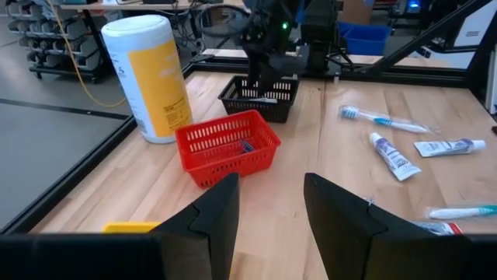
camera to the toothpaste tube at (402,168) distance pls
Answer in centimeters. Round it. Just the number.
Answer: 39
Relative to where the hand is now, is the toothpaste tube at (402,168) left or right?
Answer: right
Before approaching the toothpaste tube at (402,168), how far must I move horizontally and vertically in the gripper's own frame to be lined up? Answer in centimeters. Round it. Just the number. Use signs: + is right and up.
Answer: 23, -12
